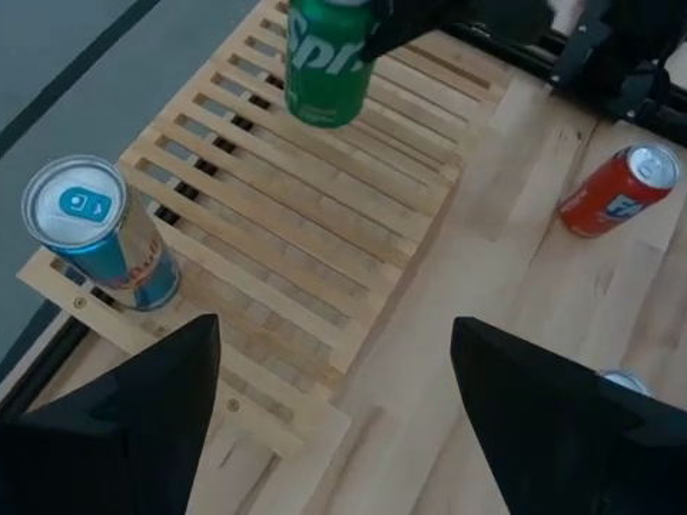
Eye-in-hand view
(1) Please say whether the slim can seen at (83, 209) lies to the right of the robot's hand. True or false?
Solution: false
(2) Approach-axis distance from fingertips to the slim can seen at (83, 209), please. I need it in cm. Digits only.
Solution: 12.6
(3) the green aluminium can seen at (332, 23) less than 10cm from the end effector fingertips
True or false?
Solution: false
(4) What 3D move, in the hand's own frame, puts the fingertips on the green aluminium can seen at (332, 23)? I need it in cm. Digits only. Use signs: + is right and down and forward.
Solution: [0.6, -9.7, 22.0]
